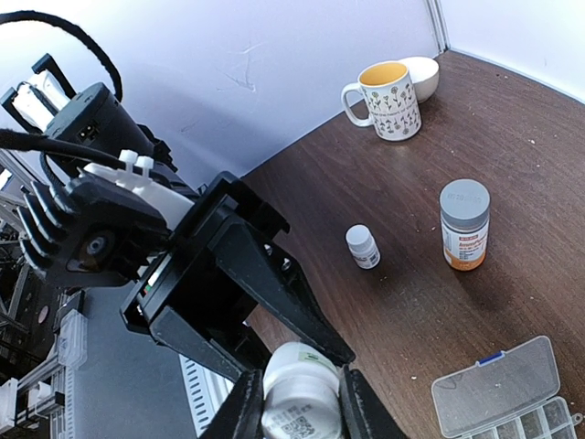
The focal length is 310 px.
Input: Is a small rightward camera yaw a good way to centre the pill box at (500, 398)?
Output: yes
Input: If grasping right here misses the small white bottle at (360, 241), was the gripper too far to the left or right in the camera view?
Output: left
